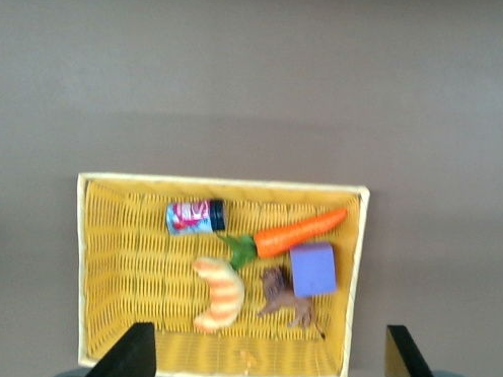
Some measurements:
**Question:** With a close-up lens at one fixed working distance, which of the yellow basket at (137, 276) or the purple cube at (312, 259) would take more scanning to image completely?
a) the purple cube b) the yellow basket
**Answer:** b)

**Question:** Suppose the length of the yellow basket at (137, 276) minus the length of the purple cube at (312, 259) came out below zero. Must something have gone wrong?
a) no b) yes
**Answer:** b)

